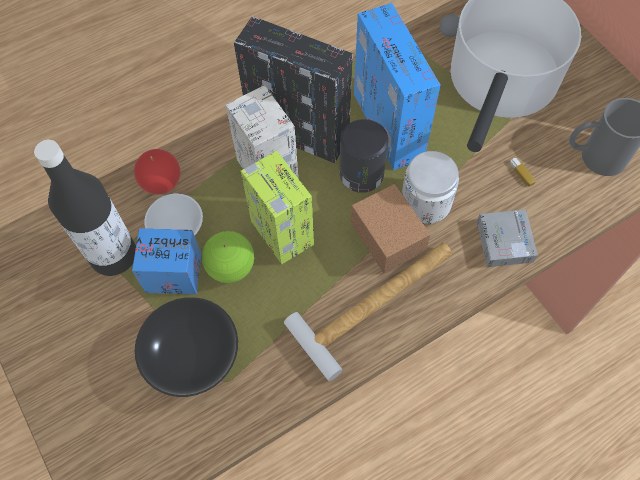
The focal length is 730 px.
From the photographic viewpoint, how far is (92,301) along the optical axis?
112.4cm

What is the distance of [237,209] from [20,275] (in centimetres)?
35.5

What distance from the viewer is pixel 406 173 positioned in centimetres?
112.2

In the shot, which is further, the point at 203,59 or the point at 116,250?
the point at 203,59

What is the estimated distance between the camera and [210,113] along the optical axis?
2.372 m

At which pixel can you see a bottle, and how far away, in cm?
[86, 213], 97.2 cm

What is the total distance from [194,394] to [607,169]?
2.453 feet

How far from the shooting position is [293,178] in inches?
40.54

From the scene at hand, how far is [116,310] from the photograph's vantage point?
111.7cm

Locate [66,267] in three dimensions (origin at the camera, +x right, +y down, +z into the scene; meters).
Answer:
(-0.400, 0.043, 1.150)

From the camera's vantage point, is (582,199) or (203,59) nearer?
(582,199)

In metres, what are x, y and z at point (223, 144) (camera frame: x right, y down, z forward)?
(-0.165, -0.164, 1.248)

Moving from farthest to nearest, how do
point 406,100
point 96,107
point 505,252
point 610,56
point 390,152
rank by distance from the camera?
point 96,107, point 610,56, point 390,152, point 505,252, point 406,100

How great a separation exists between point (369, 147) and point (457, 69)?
0.870ft

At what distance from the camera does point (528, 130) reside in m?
1.252

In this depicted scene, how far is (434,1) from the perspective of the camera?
2.571m

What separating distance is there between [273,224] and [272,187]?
5.3 cm

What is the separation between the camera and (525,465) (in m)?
1.875
